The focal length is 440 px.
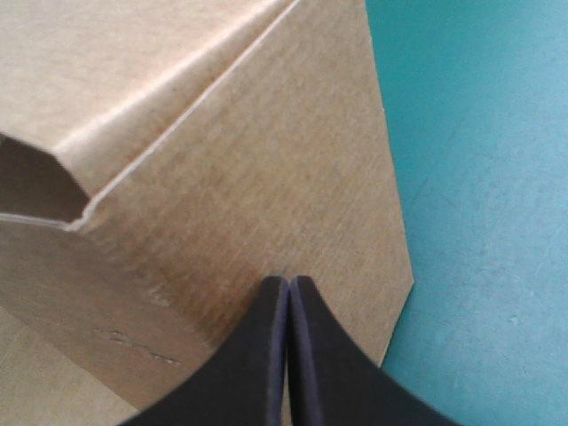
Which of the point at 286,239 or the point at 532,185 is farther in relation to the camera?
the point at 532,185

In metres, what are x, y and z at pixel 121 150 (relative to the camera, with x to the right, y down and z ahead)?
(-0.027, -0.007, 0.073)

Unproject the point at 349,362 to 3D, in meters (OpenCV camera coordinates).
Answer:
(0.012, 0.030, 0.078)

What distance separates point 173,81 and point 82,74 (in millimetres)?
19

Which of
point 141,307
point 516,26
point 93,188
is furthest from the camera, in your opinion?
point 516,26

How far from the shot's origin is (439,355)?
0.229 m

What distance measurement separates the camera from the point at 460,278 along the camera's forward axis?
0.241 metres

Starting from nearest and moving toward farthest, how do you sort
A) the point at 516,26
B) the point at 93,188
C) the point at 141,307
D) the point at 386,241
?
the point at 93,188, the point at 141,307, the point at 386,241, the point at 516,26

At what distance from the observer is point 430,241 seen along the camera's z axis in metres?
0.257

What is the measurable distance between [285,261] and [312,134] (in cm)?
3.7

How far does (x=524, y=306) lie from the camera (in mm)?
223

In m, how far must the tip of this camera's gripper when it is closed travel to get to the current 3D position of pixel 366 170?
0.058

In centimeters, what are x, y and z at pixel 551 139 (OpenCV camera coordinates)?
(15.5, -3.0, 25.6)

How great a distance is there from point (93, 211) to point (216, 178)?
0.028m

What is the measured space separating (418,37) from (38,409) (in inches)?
15.10

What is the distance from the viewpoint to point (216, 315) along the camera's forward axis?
0.105m

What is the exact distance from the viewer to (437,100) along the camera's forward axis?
0.299m

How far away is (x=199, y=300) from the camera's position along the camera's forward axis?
0.098 meters

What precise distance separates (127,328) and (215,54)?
80 millimetres

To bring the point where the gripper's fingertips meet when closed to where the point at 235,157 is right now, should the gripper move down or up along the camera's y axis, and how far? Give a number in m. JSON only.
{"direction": "up", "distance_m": 0.040}

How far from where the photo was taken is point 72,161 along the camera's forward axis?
67 millimetres

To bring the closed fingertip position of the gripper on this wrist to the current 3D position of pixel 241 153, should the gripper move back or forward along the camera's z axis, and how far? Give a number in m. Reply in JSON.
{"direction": "back", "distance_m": 0.025}

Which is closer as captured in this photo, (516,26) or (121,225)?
(121,225)

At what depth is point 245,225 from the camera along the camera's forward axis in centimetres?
10.6

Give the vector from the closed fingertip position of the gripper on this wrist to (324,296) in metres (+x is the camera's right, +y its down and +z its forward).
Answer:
(0.013, 0.004, 0.031)

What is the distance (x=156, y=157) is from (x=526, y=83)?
272 mm
